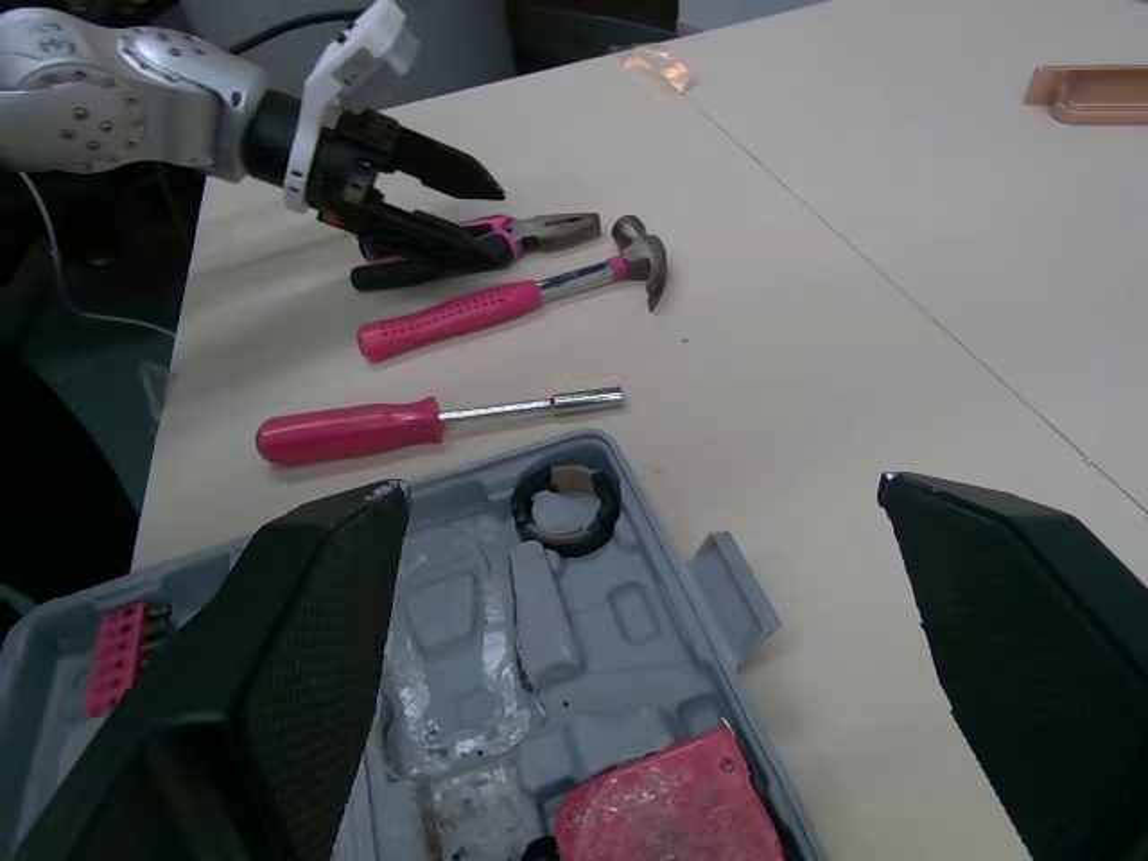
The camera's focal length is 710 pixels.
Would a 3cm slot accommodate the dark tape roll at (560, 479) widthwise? Nope
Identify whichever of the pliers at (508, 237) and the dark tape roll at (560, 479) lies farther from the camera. The pliers
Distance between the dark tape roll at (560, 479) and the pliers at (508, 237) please 0.204m
